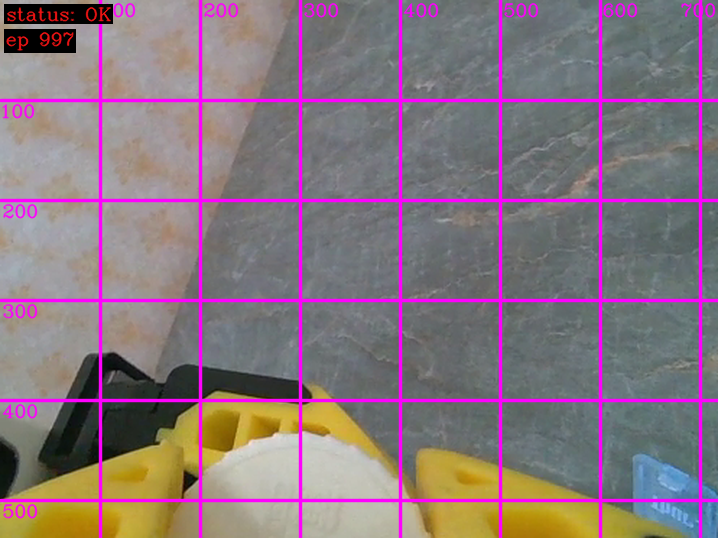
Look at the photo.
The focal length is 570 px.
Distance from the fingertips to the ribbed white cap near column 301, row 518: 1.8 centimeters.
